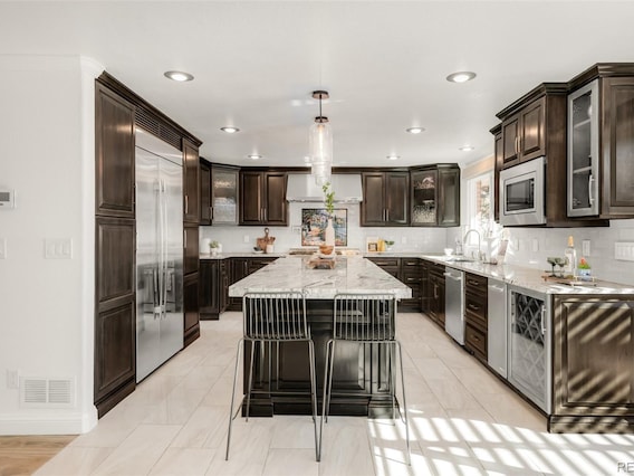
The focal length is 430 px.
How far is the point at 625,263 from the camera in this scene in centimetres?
301

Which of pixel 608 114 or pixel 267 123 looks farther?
pixel 267 123

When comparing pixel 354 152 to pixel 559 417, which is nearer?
pixel 559 417

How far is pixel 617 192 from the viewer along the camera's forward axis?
2822mm

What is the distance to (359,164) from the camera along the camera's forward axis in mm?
7023

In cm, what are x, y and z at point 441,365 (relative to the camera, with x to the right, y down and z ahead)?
(123, 126, 423)

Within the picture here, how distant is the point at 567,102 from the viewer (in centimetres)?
321

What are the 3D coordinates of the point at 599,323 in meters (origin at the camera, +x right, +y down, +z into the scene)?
(1.84, 0.56, 2.76)

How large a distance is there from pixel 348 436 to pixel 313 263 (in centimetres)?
167

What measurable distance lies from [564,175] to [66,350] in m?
3.78

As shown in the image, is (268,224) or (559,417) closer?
(559,417)

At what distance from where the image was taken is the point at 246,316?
10.1ft

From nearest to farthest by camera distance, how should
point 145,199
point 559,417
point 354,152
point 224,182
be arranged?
point 559,417
point 145,199
point 354,152
point 224,182

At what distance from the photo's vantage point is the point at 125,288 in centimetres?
346

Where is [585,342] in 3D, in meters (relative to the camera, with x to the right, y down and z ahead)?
(1.75, 0.68, 2.76)

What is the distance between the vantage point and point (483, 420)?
297 cm

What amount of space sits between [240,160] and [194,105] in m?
2.92

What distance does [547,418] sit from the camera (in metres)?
2.82

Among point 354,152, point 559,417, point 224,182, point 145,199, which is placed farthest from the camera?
point 224,182

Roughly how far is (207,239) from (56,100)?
14.5ft

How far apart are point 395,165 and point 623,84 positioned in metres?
4.40

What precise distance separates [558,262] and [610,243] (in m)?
0.38

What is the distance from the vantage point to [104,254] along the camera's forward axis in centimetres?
314
